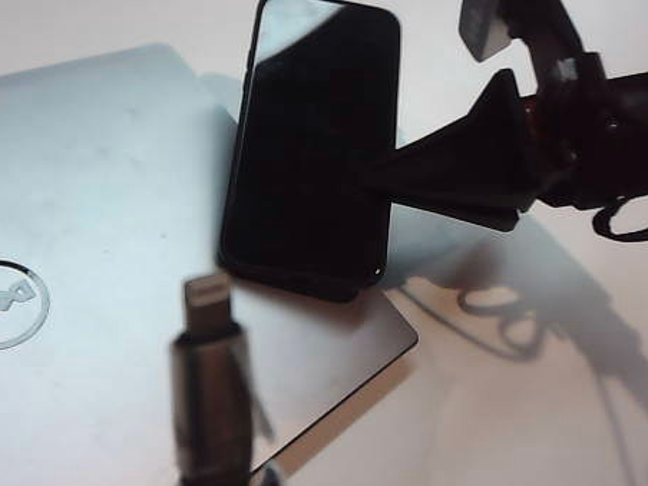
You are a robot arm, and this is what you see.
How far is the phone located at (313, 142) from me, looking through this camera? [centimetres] 33.0 centimetres
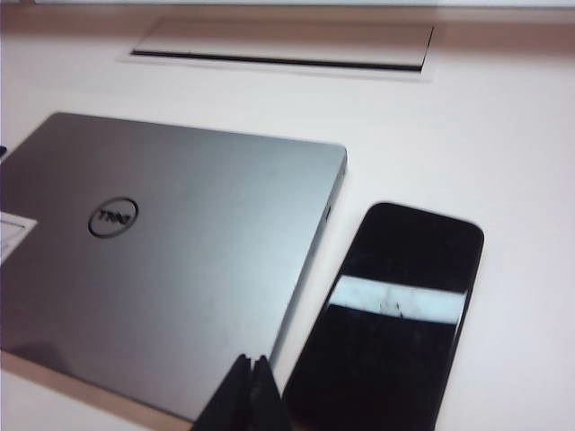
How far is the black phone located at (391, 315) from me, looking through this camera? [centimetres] 24.7 centimetres
